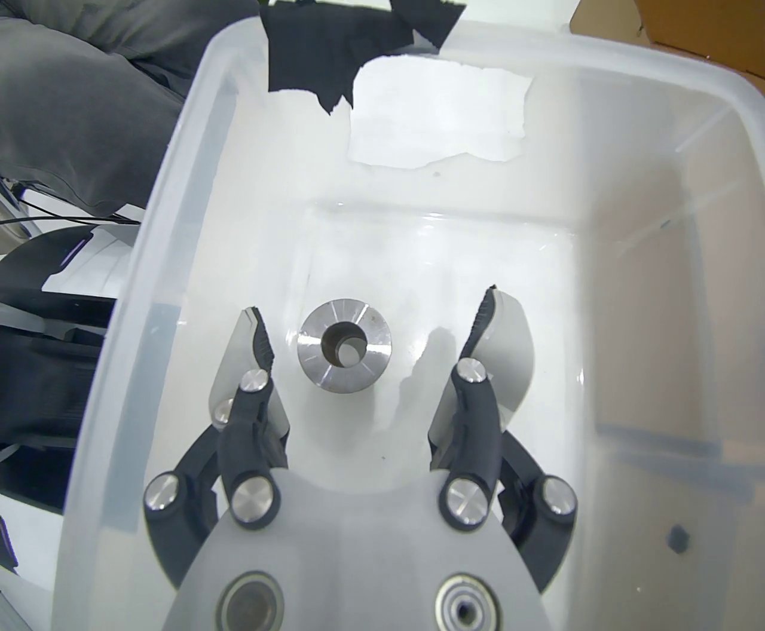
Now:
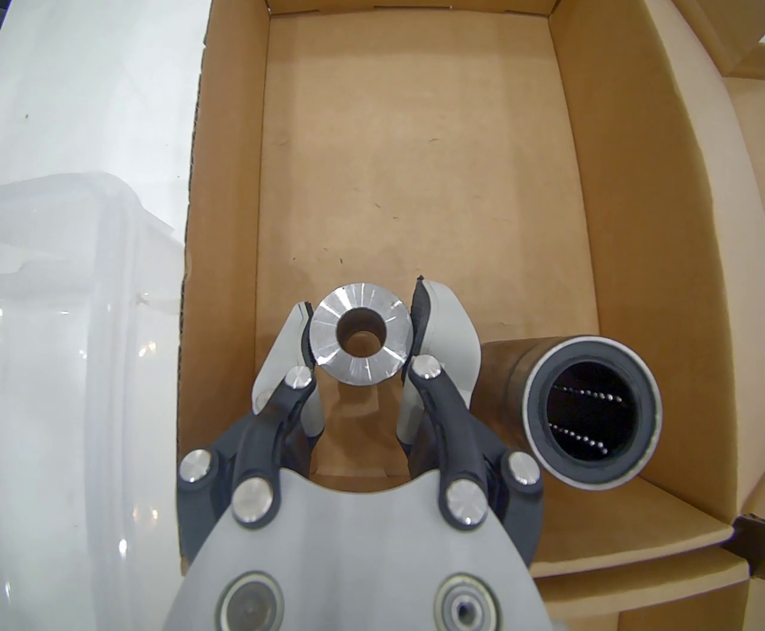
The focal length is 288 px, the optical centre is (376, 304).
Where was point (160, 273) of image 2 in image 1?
[512, 208]
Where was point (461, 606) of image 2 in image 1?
on the gripper
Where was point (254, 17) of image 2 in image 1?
[592, 23]
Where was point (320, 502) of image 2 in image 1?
on the gripper
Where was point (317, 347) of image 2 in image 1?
moved
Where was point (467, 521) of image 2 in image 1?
on the gripper
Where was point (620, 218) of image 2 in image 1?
out of view
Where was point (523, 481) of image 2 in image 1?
on the gripper
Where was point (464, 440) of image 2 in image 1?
on the gripper
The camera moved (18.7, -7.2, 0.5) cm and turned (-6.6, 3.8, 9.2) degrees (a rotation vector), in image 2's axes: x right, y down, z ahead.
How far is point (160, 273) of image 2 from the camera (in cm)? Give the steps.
Same point in image 1: (512, 208)
Lens distortion: small
Without the rotation = (512, 208) rotated by (6.6, -3.8, -9.2) degrees = (476, 153)
Shift in x = 476 - 160 = 316 px
Pixels from centre = 476 - 376 = 100 px
Depth = (focal length * move right - pixels from centre * move ahead) / shift = (288 * 18.7 - 100 * 0.5) / 316 = (5385.6 - 50) / 316 = 5335.6 / 316 = 16.9 cm
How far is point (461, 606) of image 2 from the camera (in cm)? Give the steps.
Same point in image 1: it moves with the camera, so can't triangulate
Estimated depth: about 4.5 cm
